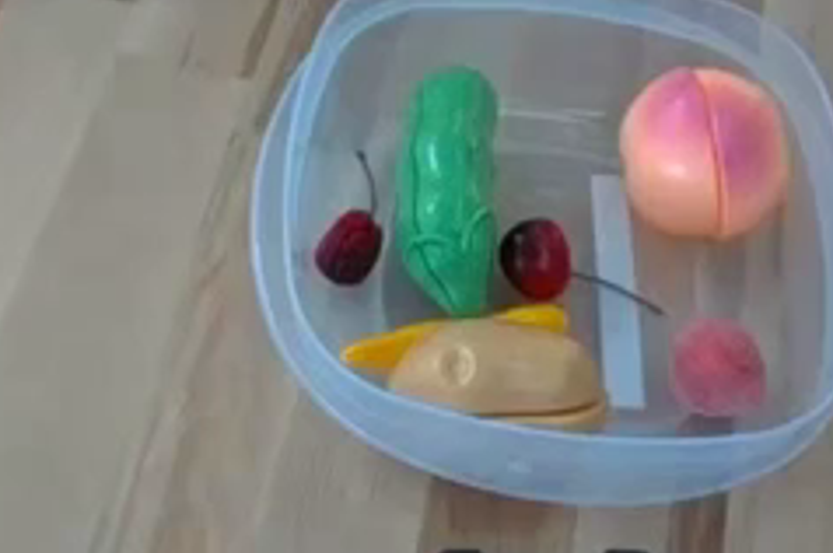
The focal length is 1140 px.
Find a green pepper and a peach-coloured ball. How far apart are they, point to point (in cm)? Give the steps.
Green pepper: pixel (446, 173), depth ≈ 33.2 cm
Peach-coloured ball: pixel (705, 127), depth ≈ 33.7 cm
Gap in the image plane ≈ 7.8 cm
Depth gap = 33.7 − 33.2 = 0.5 cm
Distance = √(gap in the image plane² + depth gap²) = √(7.8² + 0.5²) = 7.8 cm
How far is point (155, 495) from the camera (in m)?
0.314
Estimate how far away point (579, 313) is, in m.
0.353
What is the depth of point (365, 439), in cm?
30.0
